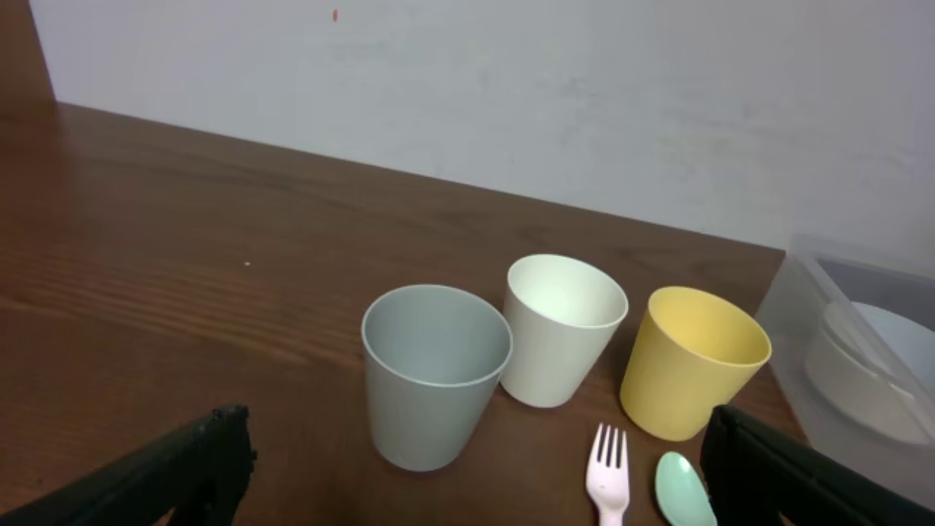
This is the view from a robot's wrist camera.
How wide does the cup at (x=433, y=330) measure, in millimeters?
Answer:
65 millimeters
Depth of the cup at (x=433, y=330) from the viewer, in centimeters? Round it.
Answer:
29 centimeters
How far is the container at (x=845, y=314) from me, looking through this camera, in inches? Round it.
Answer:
13 inches
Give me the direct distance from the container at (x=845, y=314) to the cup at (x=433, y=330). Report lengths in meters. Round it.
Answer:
0.28 meters
